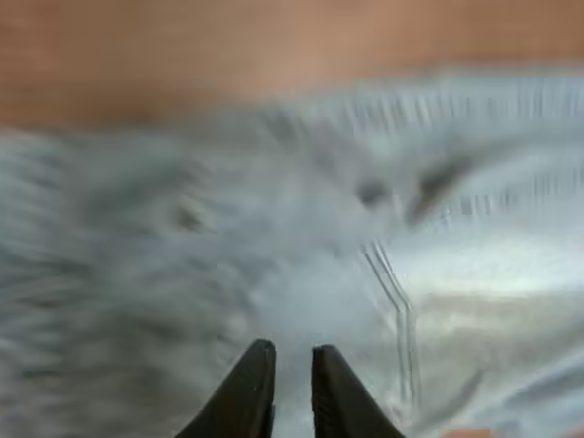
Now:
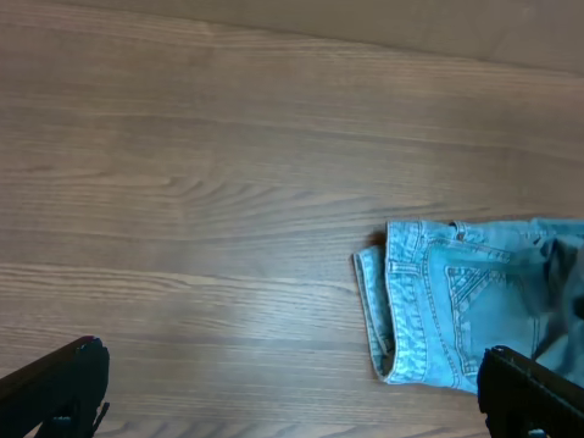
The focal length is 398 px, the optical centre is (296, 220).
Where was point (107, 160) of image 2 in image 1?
out of view
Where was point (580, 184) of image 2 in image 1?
out of view
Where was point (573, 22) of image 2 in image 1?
out of view
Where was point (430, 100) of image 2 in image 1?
out of view
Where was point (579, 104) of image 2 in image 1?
out of view
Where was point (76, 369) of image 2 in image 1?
on the gripper
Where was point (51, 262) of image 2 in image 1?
out of view
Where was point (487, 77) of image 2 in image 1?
out of view
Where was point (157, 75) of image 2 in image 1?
out of view
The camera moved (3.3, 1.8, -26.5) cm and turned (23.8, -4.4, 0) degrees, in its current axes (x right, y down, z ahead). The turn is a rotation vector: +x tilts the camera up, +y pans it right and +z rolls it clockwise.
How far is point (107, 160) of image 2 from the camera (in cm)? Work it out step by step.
In image 1: out of view, so can't triangulate
Depth by eye: about 50.2 cm
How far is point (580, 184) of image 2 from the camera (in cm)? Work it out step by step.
In image 1: out of view, so can't triangulate
Depth by eye: about 59.8 cm
